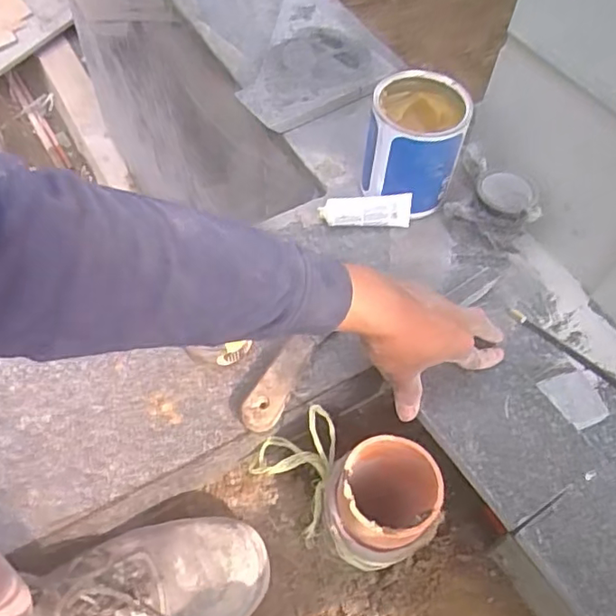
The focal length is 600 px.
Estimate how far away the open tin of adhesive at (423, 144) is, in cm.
65.2
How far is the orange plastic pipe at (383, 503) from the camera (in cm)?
52.4
